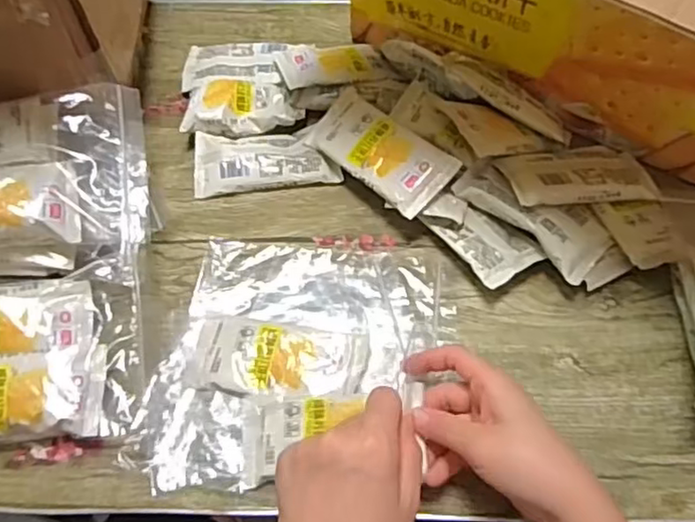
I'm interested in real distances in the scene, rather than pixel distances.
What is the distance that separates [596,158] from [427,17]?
209 millimetres

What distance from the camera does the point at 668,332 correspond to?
0.517m

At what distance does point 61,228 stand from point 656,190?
0.495 metres

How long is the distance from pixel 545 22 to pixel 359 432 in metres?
0.384

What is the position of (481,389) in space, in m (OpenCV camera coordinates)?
(0.089, 0.085, 0.428)

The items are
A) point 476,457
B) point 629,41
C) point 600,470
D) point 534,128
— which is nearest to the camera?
point 476,457

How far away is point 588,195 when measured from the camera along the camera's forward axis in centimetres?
54.2

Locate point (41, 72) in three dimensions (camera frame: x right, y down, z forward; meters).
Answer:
(-0.248, -0.153, 0.522)

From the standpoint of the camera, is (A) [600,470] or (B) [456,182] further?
(B) [456,182]

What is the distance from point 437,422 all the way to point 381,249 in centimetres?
18.0

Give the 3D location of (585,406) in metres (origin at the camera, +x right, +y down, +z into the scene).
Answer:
(0.180, 0.110, 0.487)

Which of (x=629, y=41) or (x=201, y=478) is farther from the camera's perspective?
(x=629, y=41)

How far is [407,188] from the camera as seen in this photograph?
1.805ft

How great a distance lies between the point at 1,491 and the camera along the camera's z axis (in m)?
0.476

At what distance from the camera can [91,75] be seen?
54.2 centimetres

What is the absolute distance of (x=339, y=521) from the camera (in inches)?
14.33

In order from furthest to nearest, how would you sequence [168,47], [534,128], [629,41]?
[168,47], [534,128], [629,41]

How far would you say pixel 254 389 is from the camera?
1.608ft

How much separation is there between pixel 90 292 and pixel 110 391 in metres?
0.084

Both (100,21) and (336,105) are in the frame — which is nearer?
(100,21)

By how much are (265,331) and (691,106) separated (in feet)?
1.292

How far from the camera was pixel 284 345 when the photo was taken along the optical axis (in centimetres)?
49.9

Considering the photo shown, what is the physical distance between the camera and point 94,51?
20.91 inches
